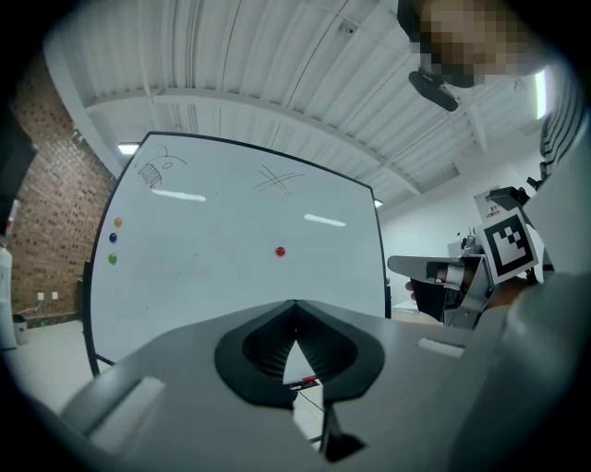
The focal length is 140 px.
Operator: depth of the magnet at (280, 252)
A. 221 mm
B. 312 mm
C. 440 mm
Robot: C
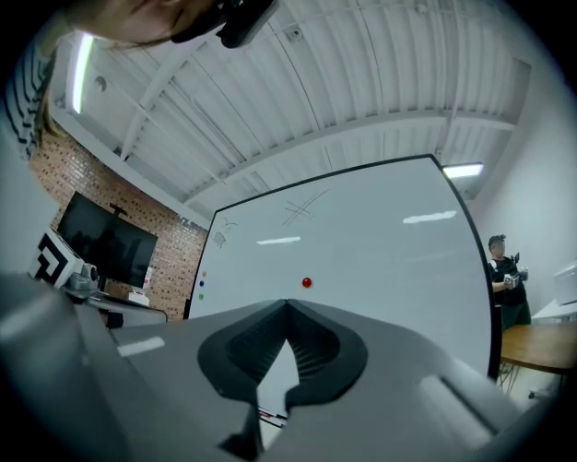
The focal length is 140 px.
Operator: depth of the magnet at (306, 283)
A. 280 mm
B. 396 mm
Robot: B
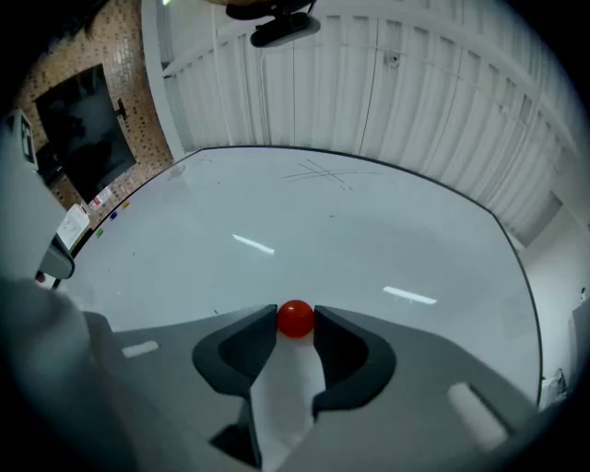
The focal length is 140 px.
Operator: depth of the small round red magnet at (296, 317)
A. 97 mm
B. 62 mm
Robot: A
